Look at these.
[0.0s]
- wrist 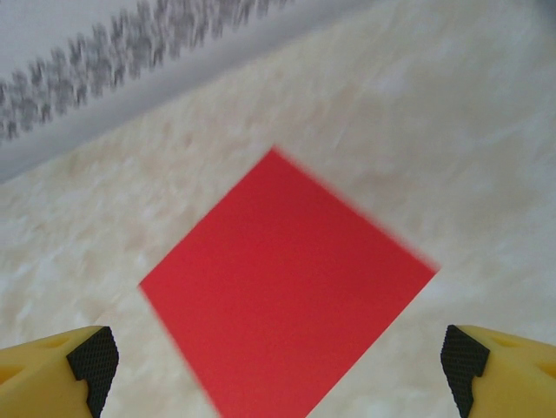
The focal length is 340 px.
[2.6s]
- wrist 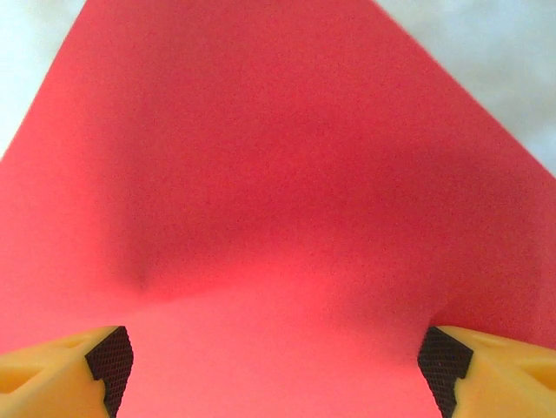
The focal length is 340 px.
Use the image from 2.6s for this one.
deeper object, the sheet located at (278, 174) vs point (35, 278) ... Point (35, 278).
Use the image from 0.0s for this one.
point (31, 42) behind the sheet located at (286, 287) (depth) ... 87 mm.
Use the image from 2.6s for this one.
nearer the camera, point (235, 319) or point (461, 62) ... Point (461, 62).
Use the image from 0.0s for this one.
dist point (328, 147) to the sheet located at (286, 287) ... 138 mm.
